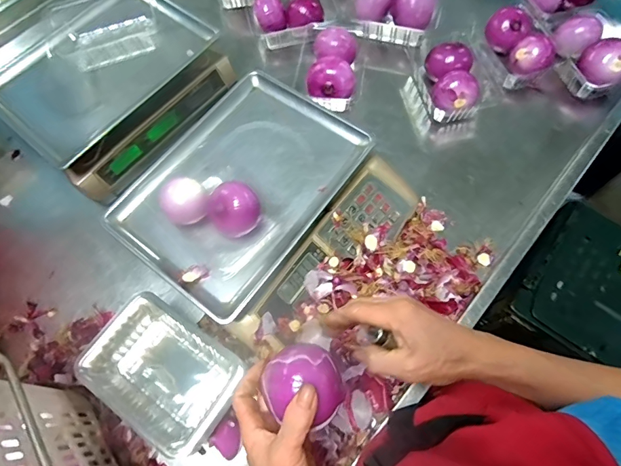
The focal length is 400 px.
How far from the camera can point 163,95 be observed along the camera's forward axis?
0.668 m

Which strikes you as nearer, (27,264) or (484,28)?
(27,264)

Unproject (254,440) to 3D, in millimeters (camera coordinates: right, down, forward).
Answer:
(-47, 174, 339)

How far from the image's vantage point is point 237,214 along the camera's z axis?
19.53 inches

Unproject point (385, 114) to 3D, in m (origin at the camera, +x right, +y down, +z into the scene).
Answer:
(0.139, -0.218, 0.729)

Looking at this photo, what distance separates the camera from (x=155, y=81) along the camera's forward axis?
66.2cm

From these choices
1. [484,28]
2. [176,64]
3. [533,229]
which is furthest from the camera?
[484,28]

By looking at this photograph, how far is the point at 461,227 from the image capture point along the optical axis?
63.8 centimetres

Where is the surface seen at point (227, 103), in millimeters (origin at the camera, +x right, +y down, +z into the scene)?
(-131, -205, 624)

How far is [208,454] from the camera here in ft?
1.772

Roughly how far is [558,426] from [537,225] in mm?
404

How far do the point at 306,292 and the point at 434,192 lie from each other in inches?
10.96

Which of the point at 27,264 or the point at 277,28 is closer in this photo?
the point at 27,264

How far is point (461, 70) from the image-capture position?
26.43 inches

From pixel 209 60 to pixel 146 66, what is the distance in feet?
0.337

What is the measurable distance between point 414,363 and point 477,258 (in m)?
0.344

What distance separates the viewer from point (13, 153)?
2.391 feet

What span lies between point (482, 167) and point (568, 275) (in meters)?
0.303

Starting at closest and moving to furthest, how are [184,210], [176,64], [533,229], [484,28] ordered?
[184,210]
[533,229]
[176,64]
[484,28]

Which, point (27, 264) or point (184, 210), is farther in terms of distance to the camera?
point (27, 264)

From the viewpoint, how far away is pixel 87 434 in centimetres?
50.1

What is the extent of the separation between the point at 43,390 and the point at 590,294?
0.893 m

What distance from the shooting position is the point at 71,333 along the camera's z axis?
1.884ft
